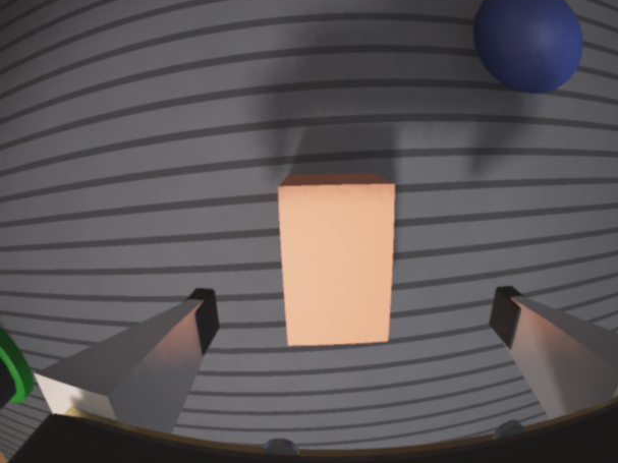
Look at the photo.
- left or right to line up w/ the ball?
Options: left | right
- right
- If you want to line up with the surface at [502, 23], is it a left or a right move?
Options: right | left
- right
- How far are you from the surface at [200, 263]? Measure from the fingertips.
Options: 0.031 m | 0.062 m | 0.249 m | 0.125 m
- 0.125 m
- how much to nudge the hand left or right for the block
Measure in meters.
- 0.007 m left
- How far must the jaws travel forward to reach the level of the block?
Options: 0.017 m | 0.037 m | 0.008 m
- 0.037 m
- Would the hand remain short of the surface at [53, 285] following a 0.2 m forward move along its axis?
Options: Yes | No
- No
